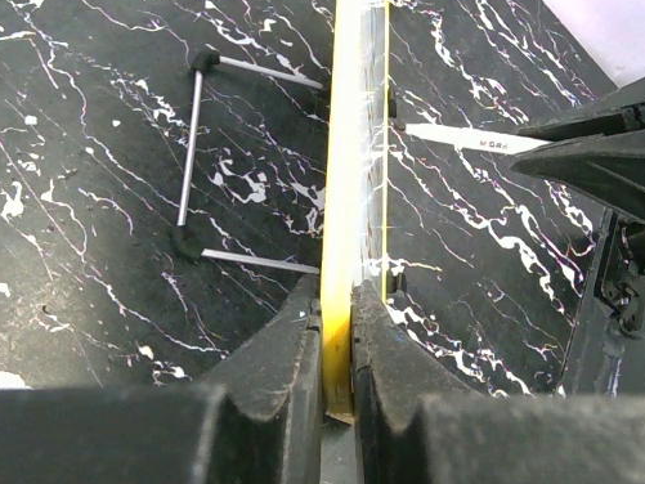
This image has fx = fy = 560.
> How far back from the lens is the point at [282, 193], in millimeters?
406 mm.
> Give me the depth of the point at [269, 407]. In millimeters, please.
68 mm.
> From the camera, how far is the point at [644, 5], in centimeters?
67.8 cm.
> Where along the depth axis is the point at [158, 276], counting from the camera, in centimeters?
34.3 cm.
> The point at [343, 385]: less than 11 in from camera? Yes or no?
Yes.
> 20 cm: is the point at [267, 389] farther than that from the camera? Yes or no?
No.
